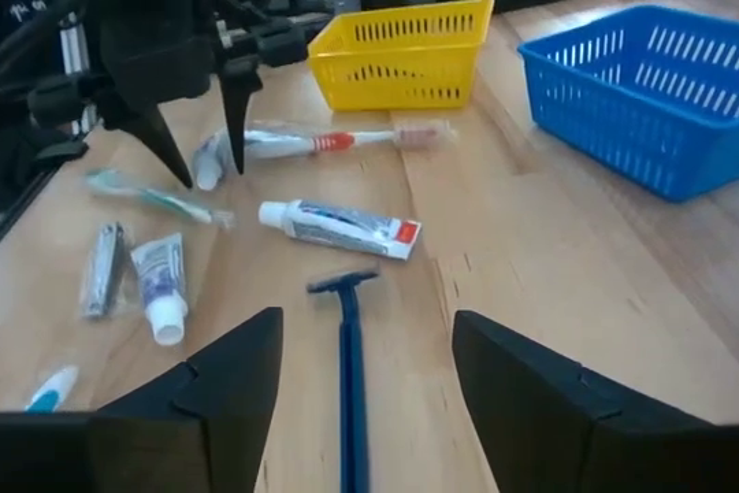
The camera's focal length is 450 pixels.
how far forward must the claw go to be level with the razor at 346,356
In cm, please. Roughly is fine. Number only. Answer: 8
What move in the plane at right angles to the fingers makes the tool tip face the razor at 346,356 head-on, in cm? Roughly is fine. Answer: left: 1, down: 7
